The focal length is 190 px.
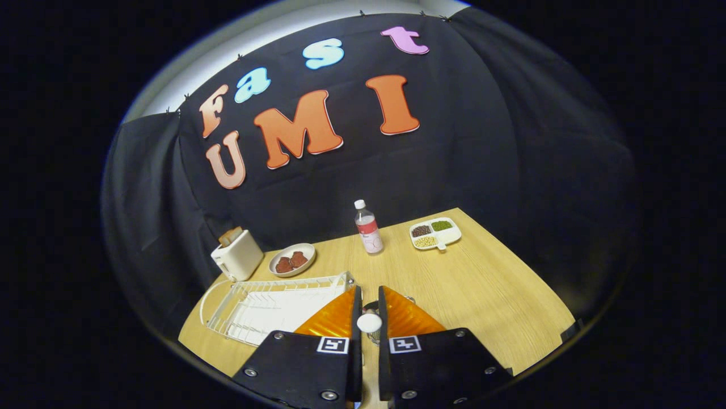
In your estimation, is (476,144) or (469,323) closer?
(469,323)

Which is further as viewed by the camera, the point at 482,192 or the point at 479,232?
the point at 482,192

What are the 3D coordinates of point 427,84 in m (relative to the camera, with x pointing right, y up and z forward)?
(0.236, 0.577, 0.542)

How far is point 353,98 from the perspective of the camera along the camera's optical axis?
0.58 metres

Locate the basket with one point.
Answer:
(371, 307)

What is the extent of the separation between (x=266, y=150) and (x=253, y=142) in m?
0.09

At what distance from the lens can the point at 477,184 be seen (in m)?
0.69

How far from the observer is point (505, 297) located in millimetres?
268

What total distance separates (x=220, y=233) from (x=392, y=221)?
0.98 metres

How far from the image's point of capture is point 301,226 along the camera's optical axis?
2.614ft

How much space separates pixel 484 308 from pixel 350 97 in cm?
83.7

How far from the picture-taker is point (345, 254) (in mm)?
598

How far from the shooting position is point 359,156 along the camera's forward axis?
0.67 metres

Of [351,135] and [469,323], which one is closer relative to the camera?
[469,323]

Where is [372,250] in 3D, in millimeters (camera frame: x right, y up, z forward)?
(12, -134, 547)

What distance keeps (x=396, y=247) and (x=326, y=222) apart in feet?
1.16

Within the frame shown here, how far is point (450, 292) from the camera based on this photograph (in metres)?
0.34

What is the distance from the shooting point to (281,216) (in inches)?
30.84
